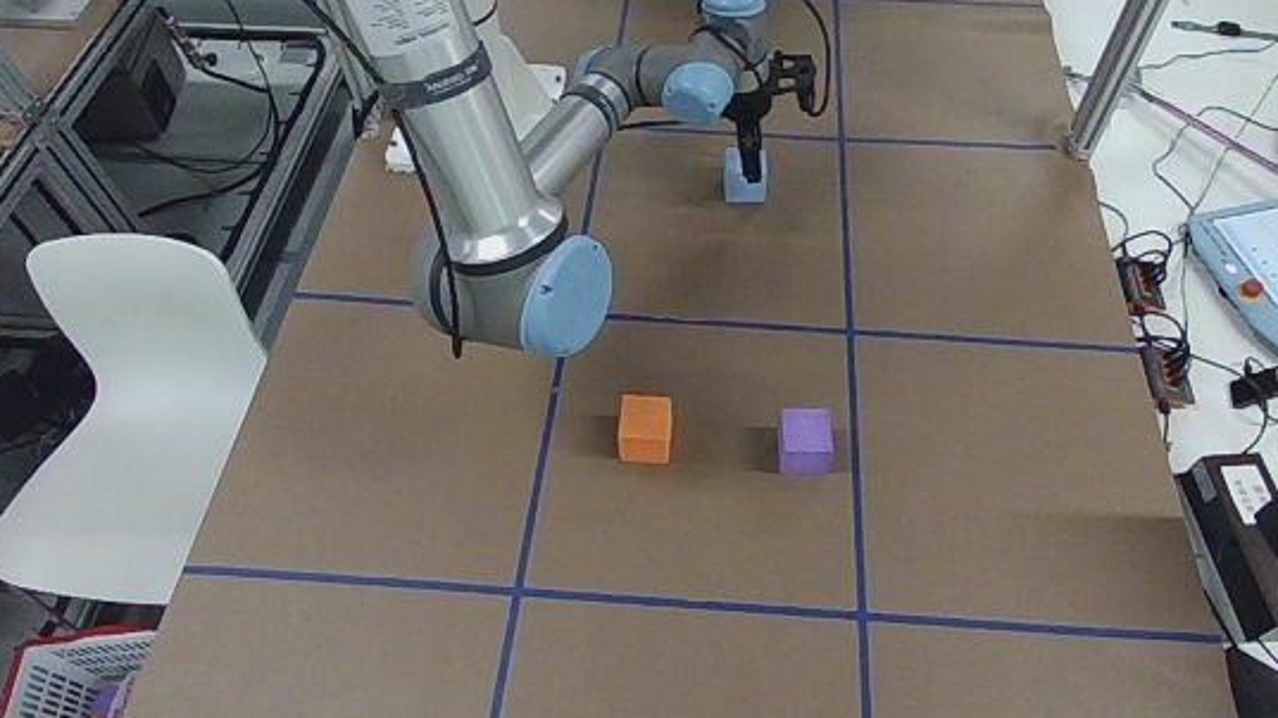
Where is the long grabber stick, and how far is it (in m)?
(1164, 105), 1.657 m
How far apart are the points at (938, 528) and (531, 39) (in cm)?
112.7
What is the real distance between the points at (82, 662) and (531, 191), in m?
1.540
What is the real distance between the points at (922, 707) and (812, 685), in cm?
11.9
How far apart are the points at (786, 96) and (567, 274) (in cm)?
52.3
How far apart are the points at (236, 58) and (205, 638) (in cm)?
225.0
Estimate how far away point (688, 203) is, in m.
1.377
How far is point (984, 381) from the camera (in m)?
1.190
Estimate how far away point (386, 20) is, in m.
0.656
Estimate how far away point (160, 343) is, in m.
1.563
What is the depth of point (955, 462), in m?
1.120
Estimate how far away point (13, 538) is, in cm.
145.7
